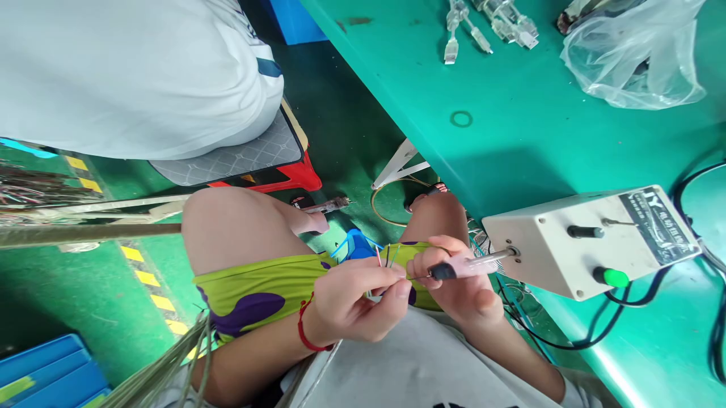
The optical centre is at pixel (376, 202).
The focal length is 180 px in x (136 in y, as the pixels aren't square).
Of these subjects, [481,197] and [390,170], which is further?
[390,170]

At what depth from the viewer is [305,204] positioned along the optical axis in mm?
826

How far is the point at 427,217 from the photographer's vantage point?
0.426m

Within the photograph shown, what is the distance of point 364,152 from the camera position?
1.039 metres

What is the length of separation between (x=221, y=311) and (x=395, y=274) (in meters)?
0.326

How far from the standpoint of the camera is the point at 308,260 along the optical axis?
363mm

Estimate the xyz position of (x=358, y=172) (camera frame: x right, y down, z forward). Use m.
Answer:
(-0.105, -0.231, 1.021)

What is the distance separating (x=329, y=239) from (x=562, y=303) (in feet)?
2.882

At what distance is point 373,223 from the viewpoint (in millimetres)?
977

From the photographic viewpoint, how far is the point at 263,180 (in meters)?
0.968

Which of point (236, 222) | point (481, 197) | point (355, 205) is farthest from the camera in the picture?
point (355, 205)

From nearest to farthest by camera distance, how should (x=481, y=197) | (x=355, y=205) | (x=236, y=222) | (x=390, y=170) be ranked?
(x=481, y=197)
(x=236, y=222)
(x=390, y=170)
(x=355, y=205)

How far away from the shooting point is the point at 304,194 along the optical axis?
858 millimetres

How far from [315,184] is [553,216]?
3.005ft

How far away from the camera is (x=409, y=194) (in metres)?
1.025

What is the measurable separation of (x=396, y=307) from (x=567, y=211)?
0.579 ft

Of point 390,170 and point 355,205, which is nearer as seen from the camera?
point 390,170

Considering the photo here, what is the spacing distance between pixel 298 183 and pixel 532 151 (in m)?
0.785

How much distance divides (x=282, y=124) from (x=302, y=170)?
319mm

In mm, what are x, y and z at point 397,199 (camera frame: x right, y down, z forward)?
(118, -23, 1018)

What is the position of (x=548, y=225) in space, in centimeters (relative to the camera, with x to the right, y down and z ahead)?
(14.1, 2.5, 14.5)

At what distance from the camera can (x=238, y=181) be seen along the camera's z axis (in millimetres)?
936

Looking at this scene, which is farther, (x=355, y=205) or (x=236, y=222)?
(x=355, y=205)
